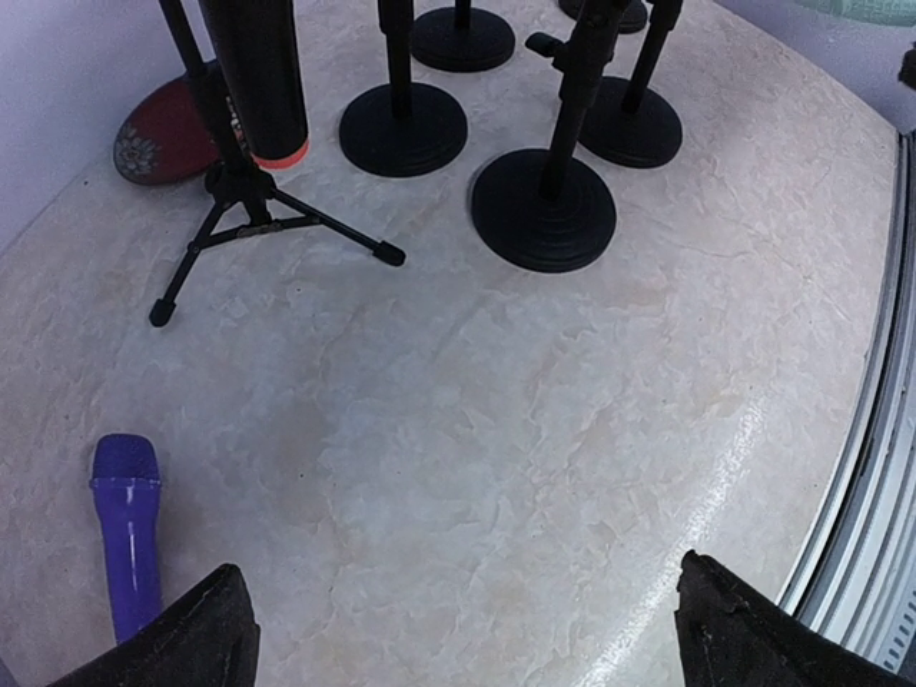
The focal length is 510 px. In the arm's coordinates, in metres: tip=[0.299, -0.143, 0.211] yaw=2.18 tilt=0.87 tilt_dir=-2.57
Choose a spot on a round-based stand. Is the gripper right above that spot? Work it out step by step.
Round-based stand: at (561, 235)
Where the gripper would land: (452, 567)
Gap right in the image: about 0.083 m
Gap up in the image: about 0.222 m
Image right, in the arm's axes = (cos(yaw), sin(yaw)) = (cos(2.18), sin(2.18)) = (-0.572, 0.820)
Image up, in the arm's axes = (-sin(yaw), cos(yaw)) = (-0.820, -0.572)
Move = gap right * image right + gap up * image up = 0.083 * (-0.572, 0.820) + 0.222 * (-0.820, -0.572) = (-0.230, -0.059) m
Target = tip + move = (0.299, -0.143) + (-0.230, -0.059) = (0.069, -0.202) m
Length of the move = sqrt((-0.230)^2 + (-0.059)^2) = 0.237 m
Lined up (within 0.02 m)? 0.237 >= 0.02, so no
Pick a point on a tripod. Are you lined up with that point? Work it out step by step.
Tripod: at (236, 179)
Where the gripper would land: (452, 567)
Gap right in the image: about -0.135 m
Gap up in the image: about 0.226 m
Image right, in the arm's axes = (cos(yaw), sin(yaw)) = (cos(2.18), sin(2.18)) = (-0.572, 0.820)
Image up, in the arm's axes = (-sin(yaw), cos(yaw)) = (-0.820, -0.572)
Move = gap right * image right + gap up * image up = -0.135 * (-0.572, 0.820) + 0.226 * (-0.820, -0.572) = (-0.108, -0.240) m
Target = tip + move = (0.299, -0.143) + (-0.108, -0.240) = (0.191, -0.383) m
Length of the move = sqrt((-0.108)^2 + (-0.240)^2) = 0.263 m
Lined up (within 0.02 m)? 0.263 >= 0.02, so no
